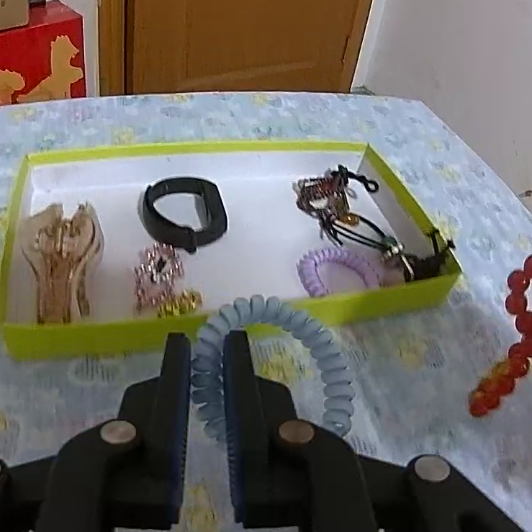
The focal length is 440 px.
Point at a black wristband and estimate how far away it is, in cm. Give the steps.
Location: (164, 231)
Endpoints: (145, 227), (223, 201)
Size in pixels = sqrt((223 - 145)**2 + (227 - 201)**2) = 82 px
Real size ~ 5.6 cm
Depth = focal length * real size / size in pixels = 440 * 5.6 / 82 = 30.0 cm
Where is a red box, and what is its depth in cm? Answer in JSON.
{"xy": [32, 62], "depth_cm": 72.9}
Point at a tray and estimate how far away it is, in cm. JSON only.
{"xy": [264, 244], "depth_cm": 30.0}
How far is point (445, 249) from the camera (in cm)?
25.9
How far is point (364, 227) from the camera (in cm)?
32.3
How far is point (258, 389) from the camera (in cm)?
9.4
